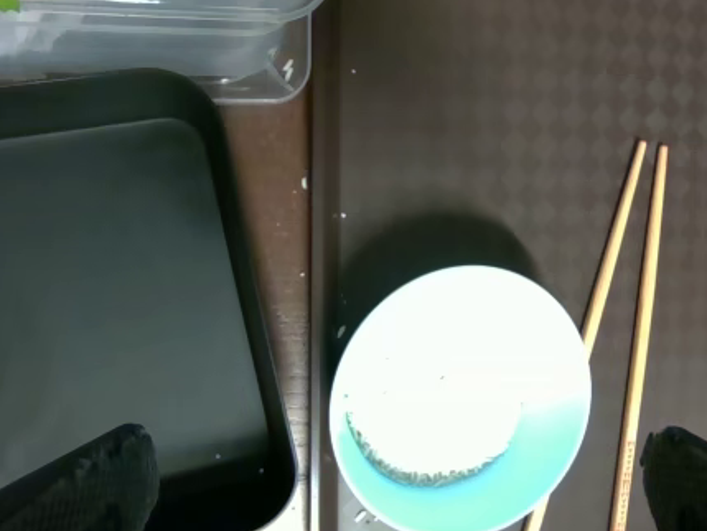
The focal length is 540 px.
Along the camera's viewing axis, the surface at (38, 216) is 0.236 metres out.
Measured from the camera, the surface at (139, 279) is 0.244 metres away.
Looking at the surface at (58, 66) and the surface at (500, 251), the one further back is the surface at (500, 251).
